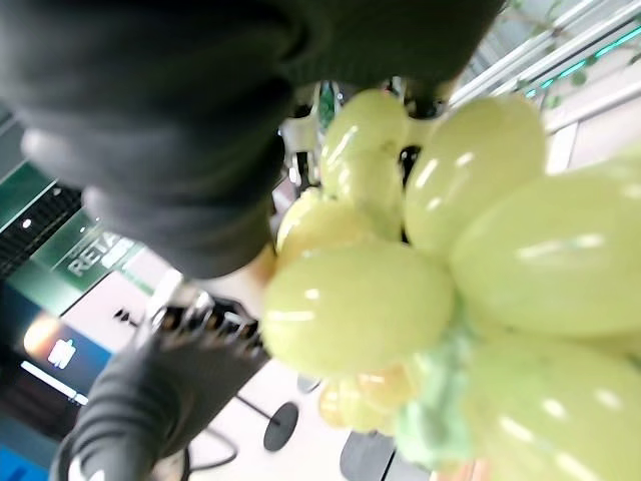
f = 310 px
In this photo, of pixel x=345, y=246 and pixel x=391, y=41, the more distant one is pixel x=345, y=246.
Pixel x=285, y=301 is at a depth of 79 millimetres.
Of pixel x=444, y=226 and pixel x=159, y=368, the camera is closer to pixel x=444, y=226.
